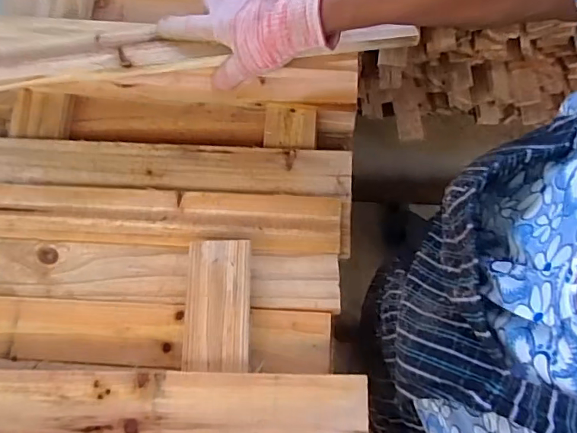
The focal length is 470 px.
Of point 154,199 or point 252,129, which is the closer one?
point 154,199

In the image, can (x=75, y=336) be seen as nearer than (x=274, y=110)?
Yes

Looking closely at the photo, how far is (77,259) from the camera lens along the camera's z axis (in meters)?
0.50

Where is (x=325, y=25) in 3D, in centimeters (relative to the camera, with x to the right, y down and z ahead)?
(3.5, -18.2, 44.2)

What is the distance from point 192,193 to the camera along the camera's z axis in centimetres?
51.5

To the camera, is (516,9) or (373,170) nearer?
(516,9)

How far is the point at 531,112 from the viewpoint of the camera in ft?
4.00

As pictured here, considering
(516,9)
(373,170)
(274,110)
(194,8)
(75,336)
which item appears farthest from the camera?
(373,170)

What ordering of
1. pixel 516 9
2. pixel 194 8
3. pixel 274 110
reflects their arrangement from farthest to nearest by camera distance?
pixel 194 8 > pixel 274 110 > pixel 516 9

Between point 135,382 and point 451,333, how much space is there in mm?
276

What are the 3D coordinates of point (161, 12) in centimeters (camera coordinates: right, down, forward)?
(-18.0, -28.8, 64.6)

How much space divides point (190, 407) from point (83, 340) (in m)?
0.14

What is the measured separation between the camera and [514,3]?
39.4 centimetres

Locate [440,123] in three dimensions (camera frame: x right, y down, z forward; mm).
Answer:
(462, -285, 1430)

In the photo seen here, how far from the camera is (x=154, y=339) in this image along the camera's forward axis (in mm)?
472

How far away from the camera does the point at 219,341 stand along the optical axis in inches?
17.48

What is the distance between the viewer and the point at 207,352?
441 millimetres

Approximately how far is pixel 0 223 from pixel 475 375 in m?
0.49

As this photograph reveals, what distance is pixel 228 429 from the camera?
0.41m

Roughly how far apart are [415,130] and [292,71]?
0.79m

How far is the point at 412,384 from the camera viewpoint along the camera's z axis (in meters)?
0.33

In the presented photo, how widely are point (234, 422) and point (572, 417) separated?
10.90 inches

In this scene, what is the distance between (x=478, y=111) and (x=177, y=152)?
0.98 metres
